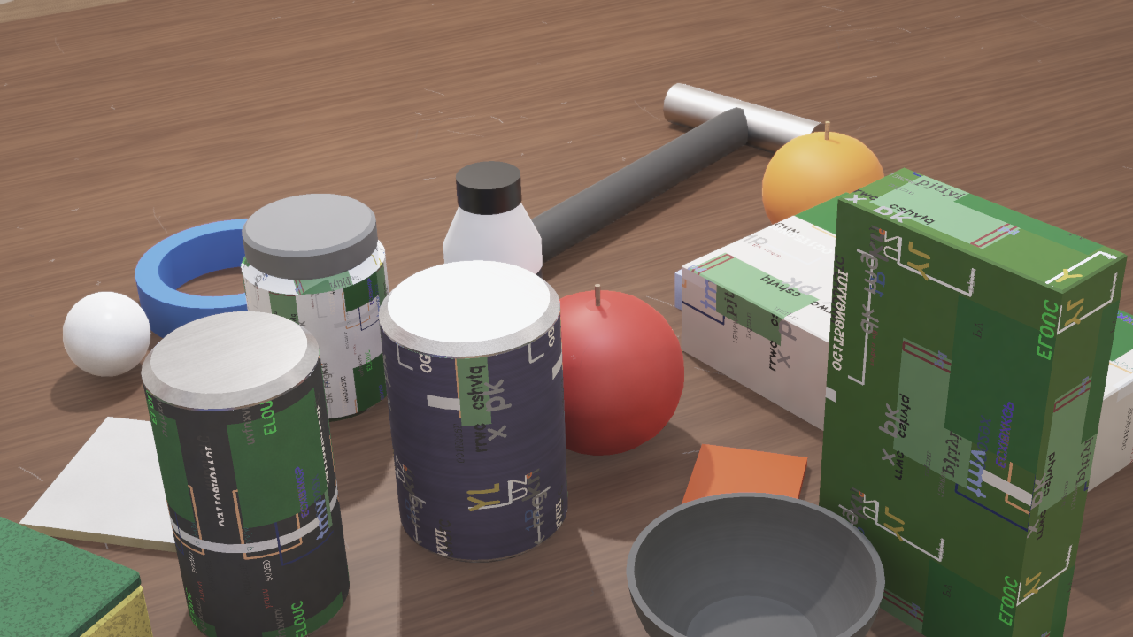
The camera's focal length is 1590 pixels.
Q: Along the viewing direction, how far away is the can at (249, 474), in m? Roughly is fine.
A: 0.59 m
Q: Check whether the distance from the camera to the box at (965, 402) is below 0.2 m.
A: No
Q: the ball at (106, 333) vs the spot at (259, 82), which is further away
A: The spot at (259, 82)
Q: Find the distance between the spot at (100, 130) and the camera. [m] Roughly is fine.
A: 1.08 m
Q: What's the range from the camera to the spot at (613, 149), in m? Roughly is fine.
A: 1.03 m
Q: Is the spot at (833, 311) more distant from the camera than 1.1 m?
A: No
